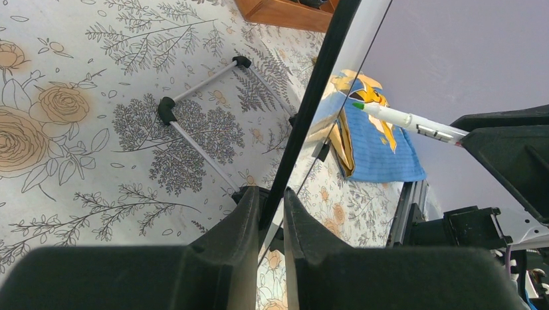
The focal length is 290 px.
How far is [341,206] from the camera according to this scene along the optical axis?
41.3cm

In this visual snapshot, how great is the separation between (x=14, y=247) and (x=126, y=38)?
6.93 inches

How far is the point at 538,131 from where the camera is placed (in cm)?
15.7

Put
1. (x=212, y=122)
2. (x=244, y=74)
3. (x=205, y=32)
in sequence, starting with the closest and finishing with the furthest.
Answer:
(x=212, y=122) < (x=205, y=32) < (x=244, y=74)

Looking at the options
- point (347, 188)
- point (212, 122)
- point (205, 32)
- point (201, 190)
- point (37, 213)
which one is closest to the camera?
point (37, 213)

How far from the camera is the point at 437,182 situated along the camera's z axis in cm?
82.8

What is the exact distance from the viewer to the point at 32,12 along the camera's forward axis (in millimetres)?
194

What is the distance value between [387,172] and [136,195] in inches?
19.88

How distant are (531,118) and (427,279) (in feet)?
0.656

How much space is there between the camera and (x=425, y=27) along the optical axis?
0.703m

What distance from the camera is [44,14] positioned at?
0.200m

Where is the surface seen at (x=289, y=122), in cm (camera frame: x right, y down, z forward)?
(2.0, -4.4, 38.8)

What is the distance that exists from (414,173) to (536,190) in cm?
59.6

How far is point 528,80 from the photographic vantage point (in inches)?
25.46

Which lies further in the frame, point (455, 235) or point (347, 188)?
point (455, 235)

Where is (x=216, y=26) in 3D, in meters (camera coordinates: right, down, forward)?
(-0.070, -0.155, 0.344)

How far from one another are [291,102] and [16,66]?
0.979 ft

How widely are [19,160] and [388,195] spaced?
557 millimetres

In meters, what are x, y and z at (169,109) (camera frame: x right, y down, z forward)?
(-0.089, -0.039, 0.243)

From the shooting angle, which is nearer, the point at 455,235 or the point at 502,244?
the point at 502,244

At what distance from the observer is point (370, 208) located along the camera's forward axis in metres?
0.482

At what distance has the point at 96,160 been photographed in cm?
19.0

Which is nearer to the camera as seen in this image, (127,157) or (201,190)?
(127,157)
